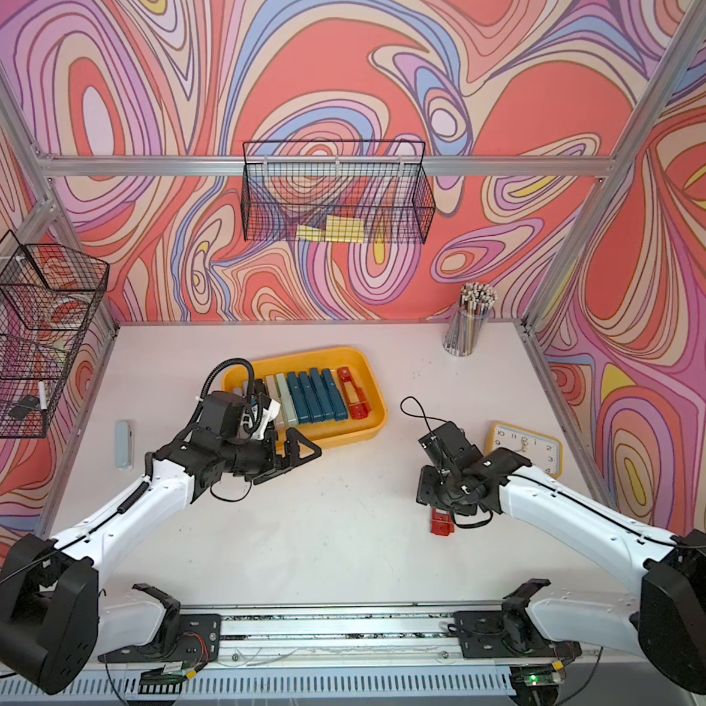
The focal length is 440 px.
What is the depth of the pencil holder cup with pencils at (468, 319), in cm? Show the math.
Physical size ≈ 19.9 cm
Opposite edges: (454, 355), (482, 283)
Apparent size = sqrt((482 - 454)^2 + (355 - 283)^2) = 77 px
Depth = focal length * physical size / apparent size = 440 * 19.9 / 77 = 113.7 cm
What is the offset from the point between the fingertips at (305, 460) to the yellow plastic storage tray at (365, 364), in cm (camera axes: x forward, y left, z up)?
25.5, -14.7, 17.5
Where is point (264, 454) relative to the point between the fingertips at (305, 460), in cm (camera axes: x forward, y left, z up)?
-7.3, 6.7, 2.5
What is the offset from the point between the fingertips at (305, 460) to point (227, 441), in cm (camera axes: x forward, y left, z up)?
-10.1, 12.4, 5.1
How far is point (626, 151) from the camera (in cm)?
88.3
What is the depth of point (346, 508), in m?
0.901
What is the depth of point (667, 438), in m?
0.799
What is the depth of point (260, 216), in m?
1.026
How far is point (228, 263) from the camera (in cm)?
112.4
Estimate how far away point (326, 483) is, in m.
0.934
